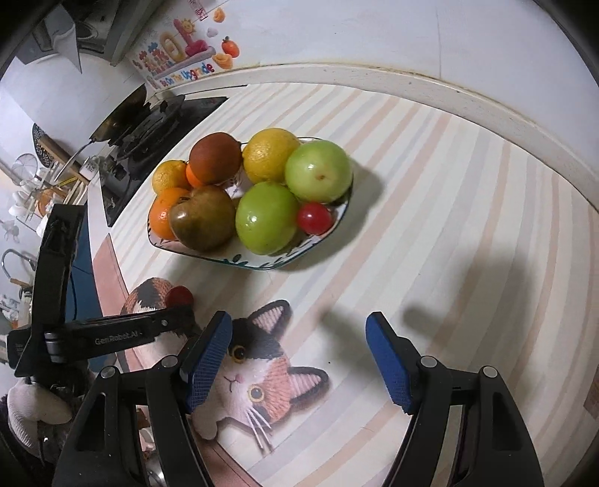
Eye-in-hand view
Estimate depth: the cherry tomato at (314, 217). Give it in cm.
17.3

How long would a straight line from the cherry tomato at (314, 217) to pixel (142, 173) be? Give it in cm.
47.0

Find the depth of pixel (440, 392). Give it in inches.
2.2

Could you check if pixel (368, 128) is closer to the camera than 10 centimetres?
no

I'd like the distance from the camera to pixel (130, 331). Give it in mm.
115

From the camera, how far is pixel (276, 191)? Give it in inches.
7.0

